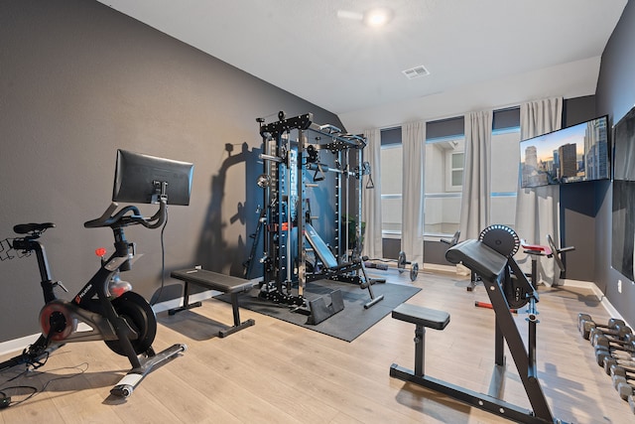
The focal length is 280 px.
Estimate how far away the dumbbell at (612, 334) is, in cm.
242.4
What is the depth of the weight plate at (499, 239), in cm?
185.3
